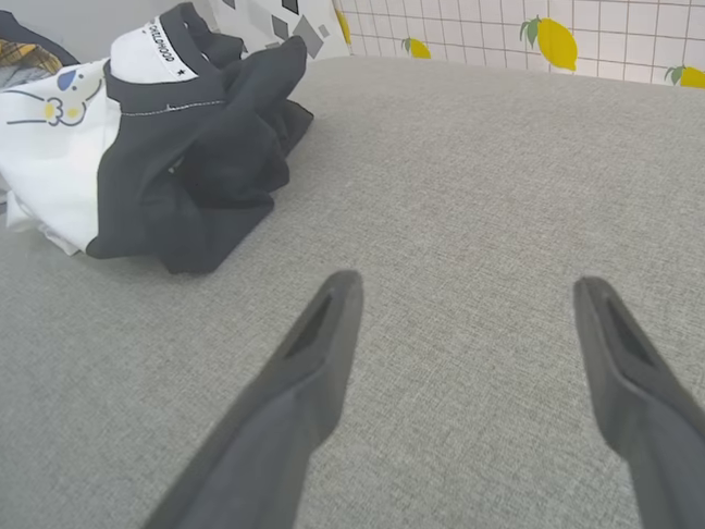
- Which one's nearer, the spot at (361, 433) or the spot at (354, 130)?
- The spot at (361, 433).
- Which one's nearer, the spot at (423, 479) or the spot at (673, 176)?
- The spot at (423, 479).
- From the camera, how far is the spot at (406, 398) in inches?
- 8.4 inches.
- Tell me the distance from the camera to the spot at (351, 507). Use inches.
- 7.6 inches.
